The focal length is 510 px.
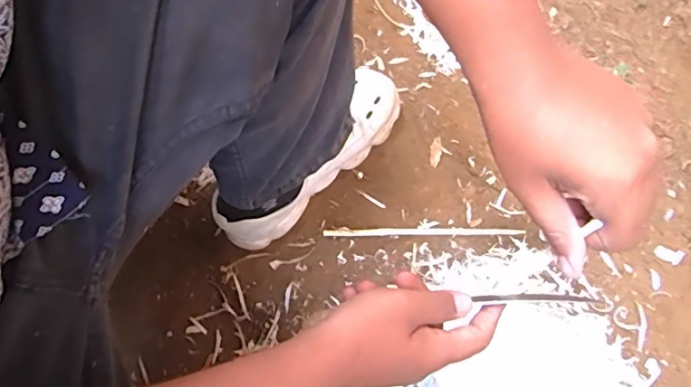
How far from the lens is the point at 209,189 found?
2.376ft

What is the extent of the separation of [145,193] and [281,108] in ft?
0.414

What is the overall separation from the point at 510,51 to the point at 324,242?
42.5 centimetres

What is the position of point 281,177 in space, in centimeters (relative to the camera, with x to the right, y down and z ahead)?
(-7.1, -1.7, 55.4)

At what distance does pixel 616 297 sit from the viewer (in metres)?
0.691

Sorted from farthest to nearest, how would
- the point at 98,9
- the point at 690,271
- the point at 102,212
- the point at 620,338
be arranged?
the point at 690,271 > the point at 620,338 > the point at 102,212 > the point at 98,9

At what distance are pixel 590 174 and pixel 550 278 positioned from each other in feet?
1.380

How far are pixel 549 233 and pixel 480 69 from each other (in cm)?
11.1

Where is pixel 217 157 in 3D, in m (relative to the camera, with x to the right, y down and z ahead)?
(-0.130, -0.037, 0.513)

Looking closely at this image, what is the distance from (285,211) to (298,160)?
103mm

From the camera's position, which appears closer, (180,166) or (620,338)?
(180,166)

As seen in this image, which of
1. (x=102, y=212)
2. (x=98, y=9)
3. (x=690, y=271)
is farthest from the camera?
(x=690, y=271)

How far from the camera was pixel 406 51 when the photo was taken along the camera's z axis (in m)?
0.746

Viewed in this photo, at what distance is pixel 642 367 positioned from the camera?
65.4 cm

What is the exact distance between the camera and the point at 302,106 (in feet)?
1.416

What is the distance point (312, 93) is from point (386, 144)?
0.259 meters

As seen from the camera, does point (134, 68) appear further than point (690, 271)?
No

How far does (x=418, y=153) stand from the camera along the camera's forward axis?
26.66 inches

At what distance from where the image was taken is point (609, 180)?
274 millimetres

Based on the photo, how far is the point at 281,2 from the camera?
30.5cm

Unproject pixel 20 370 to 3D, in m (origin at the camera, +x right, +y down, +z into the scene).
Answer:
(-0.193, 0.105, 0.296)

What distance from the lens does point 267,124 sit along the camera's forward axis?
0.430 metres

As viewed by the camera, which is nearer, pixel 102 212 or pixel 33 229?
pixel 33 229
